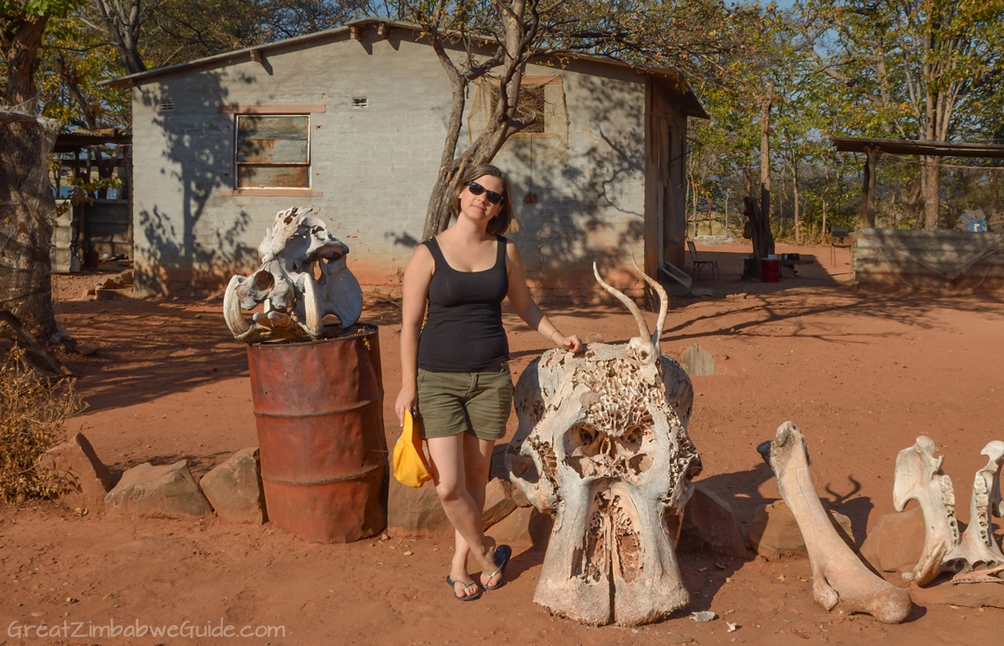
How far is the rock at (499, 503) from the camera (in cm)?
423.4
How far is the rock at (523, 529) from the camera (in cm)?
413.3
